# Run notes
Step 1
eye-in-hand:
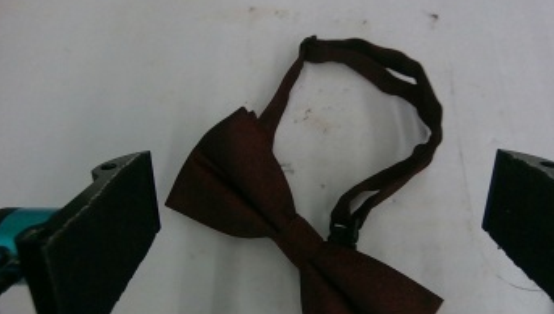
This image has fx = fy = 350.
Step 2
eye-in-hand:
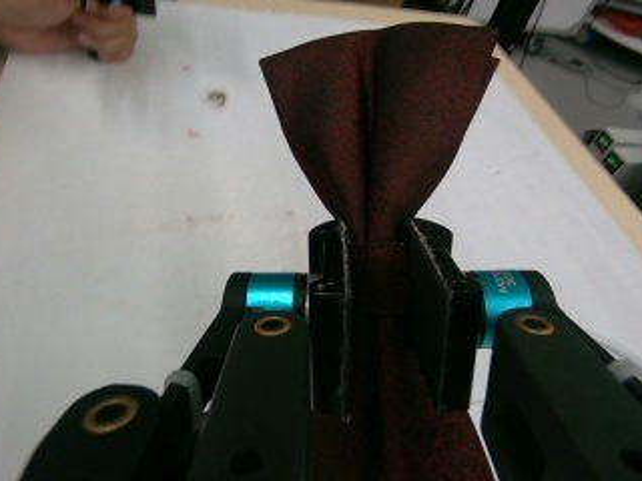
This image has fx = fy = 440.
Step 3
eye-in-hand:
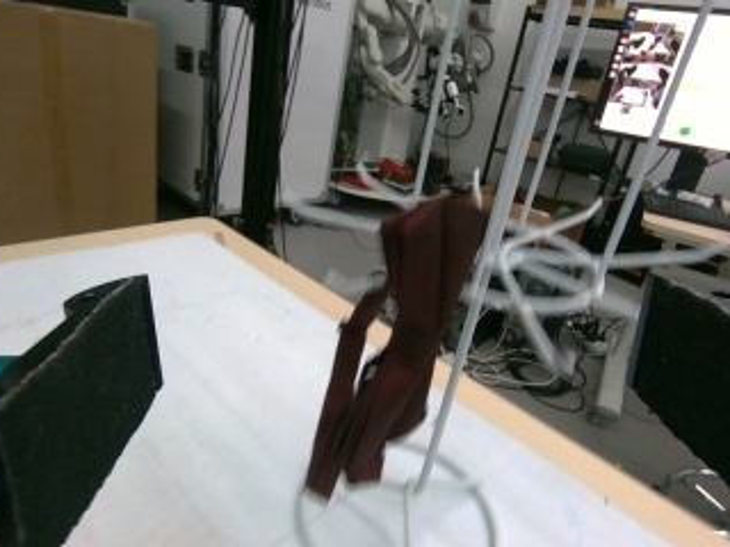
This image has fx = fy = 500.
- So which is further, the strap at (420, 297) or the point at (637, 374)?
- The strap at (420, 297), it's more distant.
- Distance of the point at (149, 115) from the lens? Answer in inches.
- Maybe 79.0 inches.
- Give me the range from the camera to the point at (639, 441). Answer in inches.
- It's about 63.0 inches away.
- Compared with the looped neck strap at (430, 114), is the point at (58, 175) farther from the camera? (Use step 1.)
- no
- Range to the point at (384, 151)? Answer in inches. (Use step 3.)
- The depth is 131.6 inches.
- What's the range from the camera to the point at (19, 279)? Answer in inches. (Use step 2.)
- It's about 9.8 inches away.
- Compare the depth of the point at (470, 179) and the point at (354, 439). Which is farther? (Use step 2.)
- Looks like the point at (470, 179).
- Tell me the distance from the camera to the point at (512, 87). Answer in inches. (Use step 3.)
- Roughly 127.5 inches.
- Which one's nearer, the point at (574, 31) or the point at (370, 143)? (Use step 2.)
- Going with the point at (370, 143).
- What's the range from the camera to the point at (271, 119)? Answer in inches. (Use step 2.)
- Around 15.3 inches.
